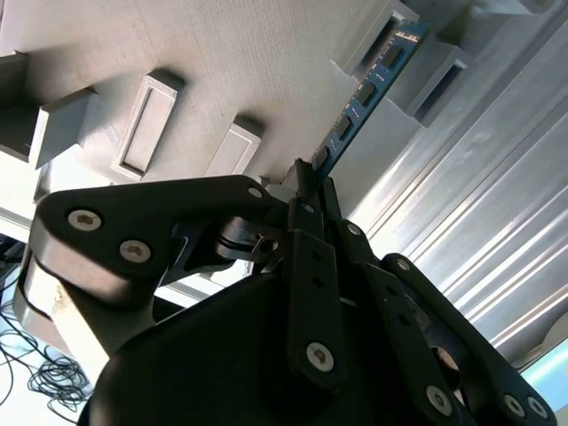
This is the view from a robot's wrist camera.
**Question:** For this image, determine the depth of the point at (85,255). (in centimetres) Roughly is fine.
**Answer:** about 7 cm

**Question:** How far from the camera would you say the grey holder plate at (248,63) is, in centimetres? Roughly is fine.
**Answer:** about 18 cm

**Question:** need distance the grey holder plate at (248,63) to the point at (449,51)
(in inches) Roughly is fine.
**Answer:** about 4 in

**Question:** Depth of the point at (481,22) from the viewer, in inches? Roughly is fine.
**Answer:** about 7 in

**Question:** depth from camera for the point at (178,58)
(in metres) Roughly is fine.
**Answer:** about 0.18 m

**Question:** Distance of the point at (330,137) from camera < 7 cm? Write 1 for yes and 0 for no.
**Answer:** 0

